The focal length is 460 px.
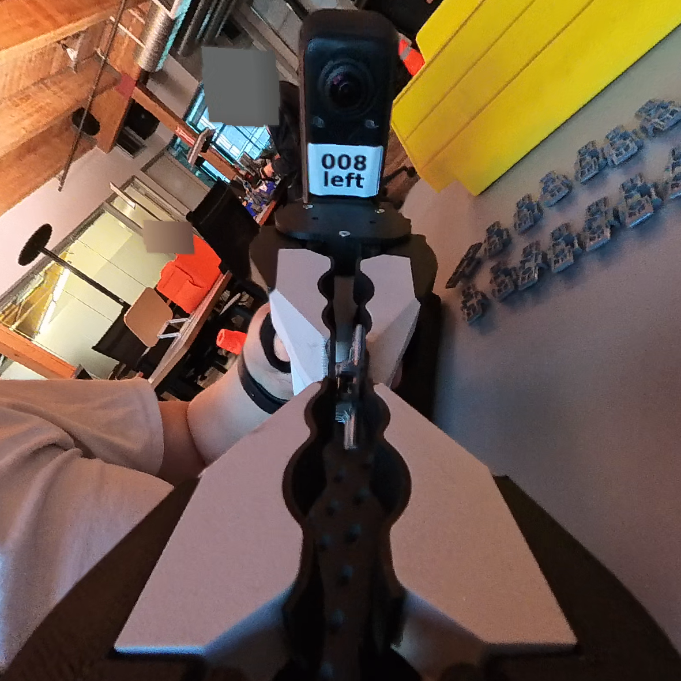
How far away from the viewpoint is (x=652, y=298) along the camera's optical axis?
0.195 metres

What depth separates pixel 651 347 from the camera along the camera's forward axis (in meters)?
0.179

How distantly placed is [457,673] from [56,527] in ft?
1.034

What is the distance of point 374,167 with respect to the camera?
10.66 inches

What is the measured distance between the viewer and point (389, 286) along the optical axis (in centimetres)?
21.1

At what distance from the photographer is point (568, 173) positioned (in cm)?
32.2

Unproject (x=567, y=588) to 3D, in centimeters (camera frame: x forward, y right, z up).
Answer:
(6.5, 3.5, -3.8)

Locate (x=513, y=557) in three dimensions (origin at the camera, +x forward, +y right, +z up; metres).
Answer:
(0.071, 0.029, -0.036)

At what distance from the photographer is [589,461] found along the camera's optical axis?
0.166 metres

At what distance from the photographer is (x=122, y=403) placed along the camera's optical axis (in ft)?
1.366

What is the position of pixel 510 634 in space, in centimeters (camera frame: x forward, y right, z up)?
(5.8, 2.4, -4.1)

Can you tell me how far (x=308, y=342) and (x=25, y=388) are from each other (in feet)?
1.057

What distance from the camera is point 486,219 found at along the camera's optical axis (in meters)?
0.377

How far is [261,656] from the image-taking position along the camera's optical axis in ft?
0.204
